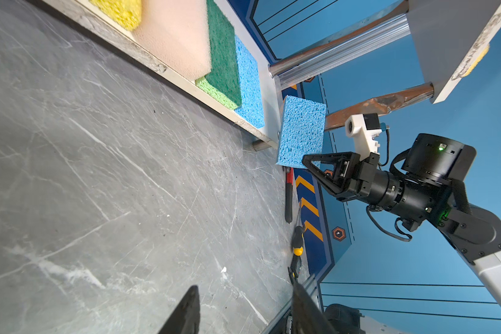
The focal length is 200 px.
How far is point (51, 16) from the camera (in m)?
0.173
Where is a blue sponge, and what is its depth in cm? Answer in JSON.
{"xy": [303, 118], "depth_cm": 38.6}
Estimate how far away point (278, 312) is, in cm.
43.7
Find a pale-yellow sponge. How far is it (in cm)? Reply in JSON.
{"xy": [124, 17], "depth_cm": 15.1}
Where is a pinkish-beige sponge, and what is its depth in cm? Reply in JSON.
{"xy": [171, 32], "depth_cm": 17.0}
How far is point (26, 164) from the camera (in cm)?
14.4
